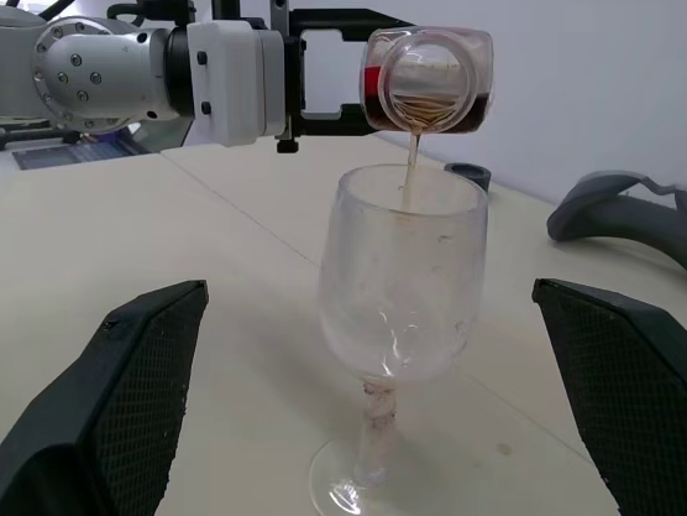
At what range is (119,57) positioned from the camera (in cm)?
23.3

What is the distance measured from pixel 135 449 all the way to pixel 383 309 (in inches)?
5.26

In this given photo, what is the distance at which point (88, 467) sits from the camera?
0.057m

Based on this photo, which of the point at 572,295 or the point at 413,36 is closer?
the point at 572,295

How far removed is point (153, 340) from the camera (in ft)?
0.244

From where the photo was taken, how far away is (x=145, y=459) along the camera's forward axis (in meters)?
0.070

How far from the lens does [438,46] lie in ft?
0.650

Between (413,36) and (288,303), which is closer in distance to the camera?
(413,36)

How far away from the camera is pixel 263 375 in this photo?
0.344 meters

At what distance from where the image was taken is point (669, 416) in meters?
0.066

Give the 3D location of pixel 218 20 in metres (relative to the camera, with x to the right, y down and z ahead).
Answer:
(-0.052, -0.099, 0.198)

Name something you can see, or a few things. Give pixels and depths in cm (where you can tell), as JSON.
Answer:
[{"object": "wine glass", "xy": [400, 277]}, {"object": "drink", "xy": [410, 168], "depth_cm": 20.9}]

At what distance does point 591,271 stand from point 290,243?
317mm

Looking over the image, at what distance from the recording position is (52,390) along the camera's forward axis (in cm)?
6.2

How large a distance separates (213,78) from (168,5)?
0.072m

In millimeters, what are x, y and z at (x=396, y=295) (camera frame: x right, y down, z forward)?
(20, 14, 190)

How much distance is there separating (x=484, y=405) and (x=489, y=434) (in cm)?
2.6

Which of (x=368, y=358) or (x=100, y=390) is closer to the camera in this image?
(x=100, y=390)
